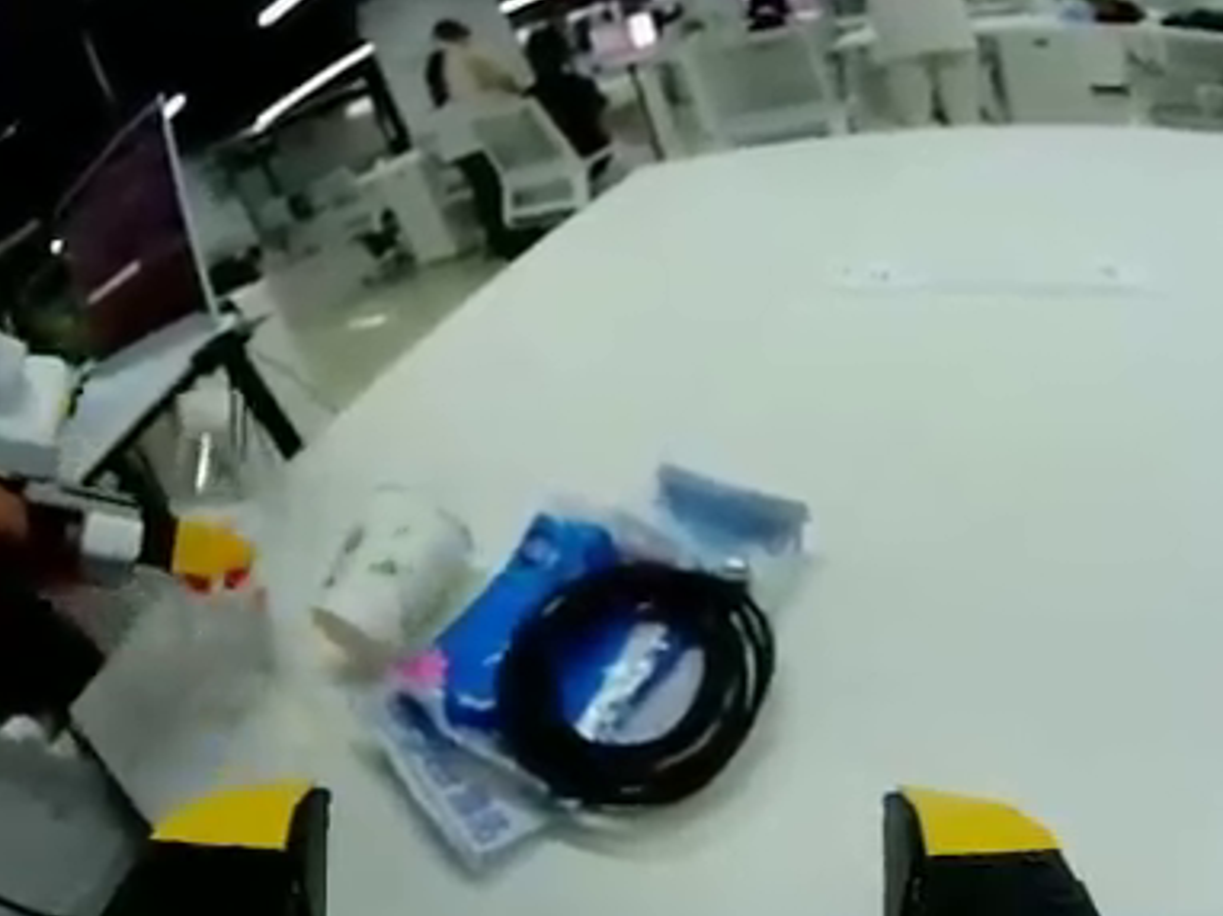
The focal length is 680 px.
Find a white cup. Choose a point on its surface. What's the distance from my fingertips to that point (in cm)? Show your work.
Where the fingertips would meet: pixel (641, 756), depth ≈ 12.8 cm
White cup: pixel (404, 555), depth ≈ 34.6 cm
Ahead = object depth − fingertip depth = 34.6 − 12.8 = 21.8 cm
Right of the fingertips ≈ -10.6 cm
Down from the fingertips ≈ -1.5 cm
Total distance = √(ahead² + right² + down²) = √(21.8² + (-10.6)² + (-1.5)²) = 24.3 cm
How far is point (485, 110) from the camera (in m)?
2.77
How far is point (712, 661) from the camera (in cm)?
26.6
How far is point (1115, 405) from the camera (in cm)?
30.4
